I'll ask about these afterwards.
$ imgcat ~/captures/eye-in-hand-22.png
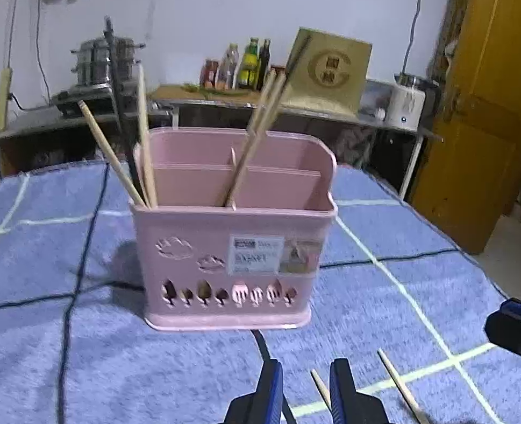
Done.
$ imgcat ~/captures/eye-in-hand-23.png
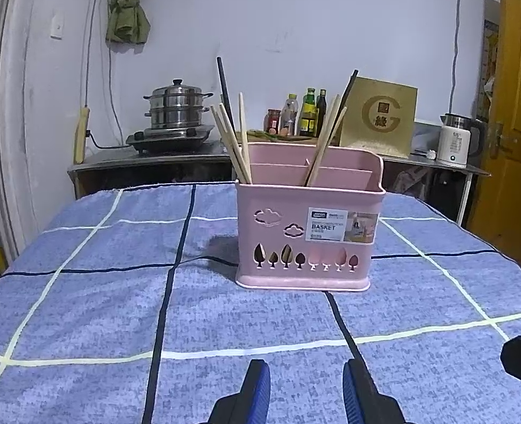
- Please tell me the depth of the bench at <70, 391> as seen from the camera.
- ~19.3 cm.
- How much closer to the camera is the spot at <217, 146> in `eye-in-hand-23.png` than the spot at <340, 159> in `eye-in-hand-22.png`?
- 21.9 cm.
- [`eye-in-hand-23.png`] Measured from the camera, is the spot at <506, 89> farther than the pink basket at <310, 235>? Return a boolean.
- True
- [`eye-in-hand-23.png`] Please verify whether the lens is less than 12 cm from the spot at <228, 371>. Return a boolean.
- False
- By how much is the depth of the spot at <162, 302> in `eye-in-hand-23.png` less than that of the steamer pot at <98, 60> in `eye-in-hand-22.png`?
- 76.4 cm.
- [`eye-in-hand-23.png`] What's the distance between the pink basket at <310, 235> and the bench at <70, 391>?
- ~25.8 cm.
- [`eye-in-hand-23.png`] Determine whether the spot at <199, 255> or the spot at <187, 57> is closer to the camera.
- The spot at <199, 255>.
